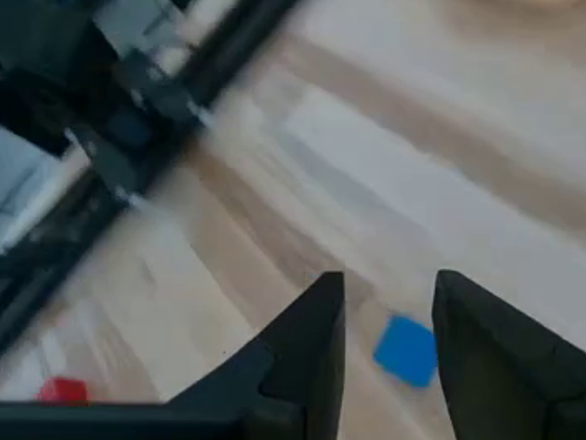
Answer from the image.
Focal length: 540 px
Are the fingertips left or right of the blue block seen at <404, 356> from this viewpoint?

Left

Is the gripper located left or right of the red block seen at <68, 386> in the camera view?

Right

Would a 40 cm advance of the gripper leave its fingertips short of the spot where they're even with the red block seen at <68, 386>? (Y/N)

N

